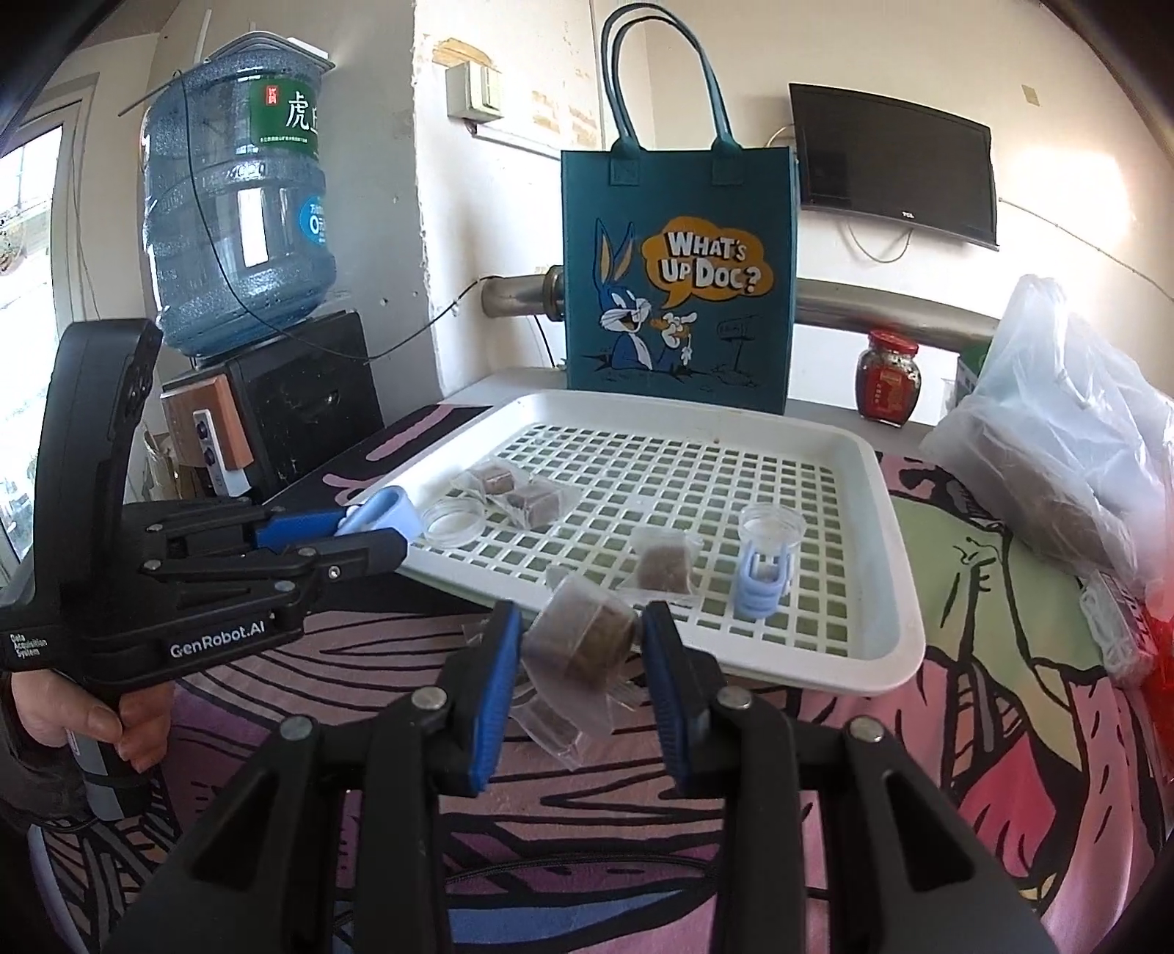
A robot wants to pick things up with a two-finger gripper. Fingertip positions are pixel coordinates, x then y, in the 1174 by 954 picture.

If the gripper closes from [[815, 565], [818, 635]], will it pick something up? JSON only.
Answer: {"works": false, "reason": "misses"}

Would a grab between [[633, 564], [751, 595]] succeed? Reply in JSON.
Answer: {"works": false, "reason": "finger_hits_object"}

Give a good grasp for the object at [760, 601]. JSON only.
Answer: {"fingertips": [[716, 575], [807, 598]]}

